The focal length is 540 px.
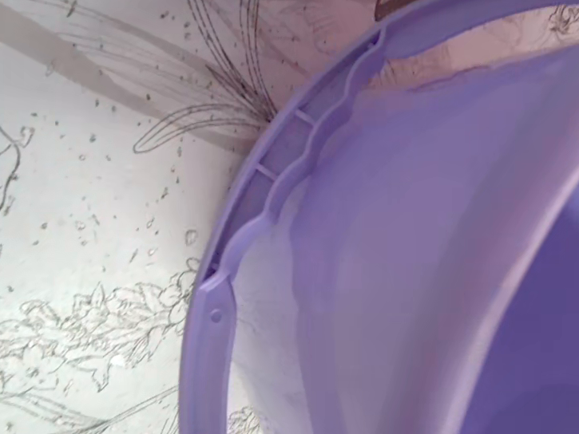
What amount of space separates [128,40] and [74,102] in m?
0.028

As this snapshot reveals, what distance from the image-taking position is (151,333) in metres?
0.249

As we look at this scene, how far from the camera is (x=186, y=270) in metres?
0.247

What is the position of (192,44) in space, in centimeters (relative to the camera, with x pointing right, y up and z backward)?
(-3.5, 6.2, -21.7)

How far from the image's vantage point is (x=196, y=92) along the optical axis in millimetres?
224

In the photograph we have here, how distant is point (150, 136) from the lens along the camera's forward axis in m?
0.221

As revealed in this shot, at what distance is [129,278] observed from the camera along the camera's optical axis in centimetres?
23.7

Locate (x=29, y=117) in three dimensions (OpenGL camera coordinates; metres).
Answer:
(-0.084, 0.031, -0.201)

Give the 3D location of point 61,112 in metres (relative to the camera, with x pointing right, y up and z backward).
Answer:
(-0.076, 0.034, -0.205)

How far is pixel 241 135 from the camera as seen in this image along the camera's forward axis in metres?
0.238

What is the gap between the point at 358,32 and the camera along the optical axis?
0.248 meters

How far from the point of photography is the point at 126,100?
8.39 inches

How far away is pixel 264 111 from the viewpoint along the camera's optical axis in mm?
239
